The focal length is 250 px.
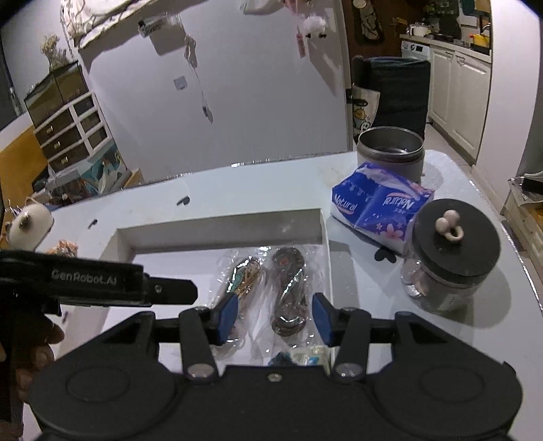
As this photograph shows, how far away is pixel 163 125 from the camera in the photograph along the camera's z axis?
101.5cm

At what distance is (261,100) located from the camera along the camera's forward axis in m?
0.93

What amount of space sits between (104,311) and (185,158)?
3.278 ft

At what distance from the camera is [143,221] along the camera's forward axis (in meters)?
0.43

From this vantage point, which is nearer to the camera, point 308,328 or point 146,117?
point 308,328

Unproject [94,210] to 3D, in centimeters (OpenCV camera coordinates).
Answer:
(-45.8, -6.4, 51.7)

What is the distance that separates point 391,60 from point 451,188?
84.6 cm

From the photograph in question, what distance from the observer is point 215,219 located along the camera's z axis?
31.6 cm

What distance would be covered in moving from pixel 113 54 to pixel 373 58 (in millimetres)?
1141

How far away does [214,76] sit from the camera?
0.85 metres

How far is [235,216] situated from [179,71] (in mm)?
910

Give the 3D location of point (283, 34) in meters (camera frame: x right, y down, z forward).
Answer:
(0.029, -0.746, 0.719)

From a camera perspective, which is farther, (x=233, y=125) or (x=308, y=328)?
(x=233, y=125)

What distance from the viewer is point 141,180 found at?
121.4cm

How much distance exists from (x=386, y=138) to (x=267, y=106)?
71.6cm

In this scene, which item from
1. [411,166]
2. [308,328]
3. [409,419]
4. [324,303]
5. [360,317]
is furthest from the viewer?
[411,166]

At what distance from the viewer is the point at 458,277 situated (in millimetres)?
172

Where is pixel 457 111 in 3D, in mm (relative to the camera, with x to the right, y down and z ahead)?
(1442, -986, 1443)

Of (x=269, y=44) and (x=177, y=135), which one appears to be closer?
(x=269, y=44)

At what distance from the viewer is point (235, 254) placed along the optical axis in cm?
32.6

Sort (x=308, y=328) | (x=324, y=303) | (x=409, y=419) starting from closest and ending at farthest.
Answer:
(x=409, y=419)
(x=324, y=303)
(x=308, y=328)

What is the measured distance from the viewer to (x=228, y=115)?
3.224ft

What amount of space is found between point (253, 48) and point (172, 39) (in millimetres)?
339
